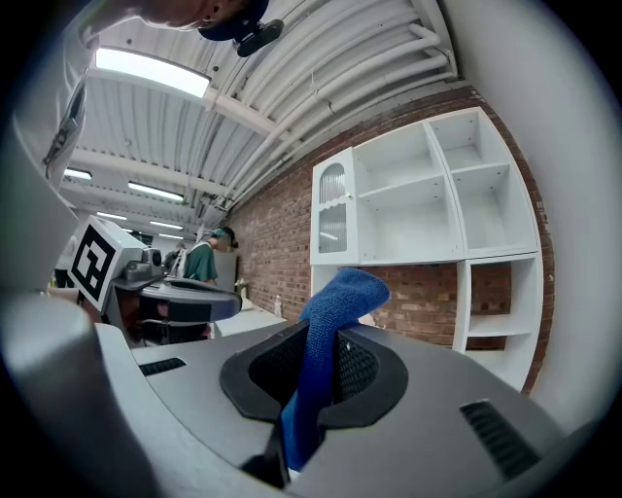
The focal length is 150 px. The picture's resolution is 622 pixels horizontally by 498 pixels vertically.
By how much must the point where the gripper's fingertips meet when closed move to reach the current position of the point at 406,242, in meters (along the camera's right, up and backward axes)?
(0.463, 0.081, -0.589)

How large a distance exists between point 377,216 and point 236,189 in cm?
240.5

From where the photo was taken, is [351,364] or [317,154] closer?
[351,364]

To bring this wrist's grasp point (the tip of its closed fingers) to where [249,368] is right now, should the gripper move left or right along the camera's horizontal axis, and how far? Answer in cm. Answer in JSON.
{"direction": "left", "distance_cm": 2.3}

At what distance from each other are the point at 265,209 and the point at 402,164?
1.761m

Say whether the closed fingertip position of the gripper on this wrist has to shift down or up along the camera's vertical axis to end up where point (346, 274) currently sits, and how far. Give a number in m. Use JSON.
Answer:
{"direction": "up", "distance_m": 0.030}

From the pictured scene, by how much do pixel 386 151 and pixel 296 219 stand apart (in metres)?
1.004

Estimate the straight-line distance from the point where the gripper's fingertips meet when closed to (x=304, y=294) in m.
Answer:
1.194

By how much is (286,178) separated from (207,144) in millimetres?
1354

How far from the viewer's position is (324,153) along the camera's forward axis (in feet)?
4.358

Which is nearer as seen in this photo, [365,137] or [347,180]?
[347,180]

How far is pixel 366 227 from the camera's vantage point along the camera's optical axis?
0.700m

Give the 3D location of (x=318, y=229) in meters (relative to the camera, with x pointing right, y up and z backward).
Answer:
(-0.001, 0.104, -0.794)

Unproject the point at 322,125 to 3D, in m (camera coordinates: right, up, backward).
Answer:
(0.034, 1.138, -1.138)

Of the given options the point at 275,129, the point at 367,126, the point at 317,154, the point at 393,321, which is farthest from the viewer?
the point at 317,154

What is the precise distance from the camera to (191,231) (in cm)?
389.0

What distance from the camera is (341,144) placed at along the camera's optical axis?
1184mm

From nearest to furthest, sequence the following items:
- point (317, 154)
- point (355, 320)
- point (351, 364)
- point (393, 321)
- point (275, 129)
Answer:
point (351, 364), point (355, 320), point (393, 321), point (275, 129), point (317, 154)

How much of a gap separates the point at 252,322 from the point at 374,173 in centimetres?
152.6

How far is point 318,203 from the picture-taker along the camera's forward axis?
2.692 ft

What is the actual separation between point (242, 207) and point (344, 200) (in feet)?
8.889

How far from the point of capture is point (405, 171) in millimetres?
720

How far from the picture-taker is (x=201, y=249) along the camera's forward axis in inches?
40.31

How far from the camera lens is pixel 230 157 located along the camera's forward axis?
188.8cm

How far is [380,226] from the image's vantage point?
0.801 m

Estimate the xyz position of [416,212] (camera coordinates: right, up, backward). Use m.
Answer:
(0.511, 0.186, -0.675)

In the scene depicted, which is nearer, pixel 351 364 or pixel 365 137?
pixel 351 364
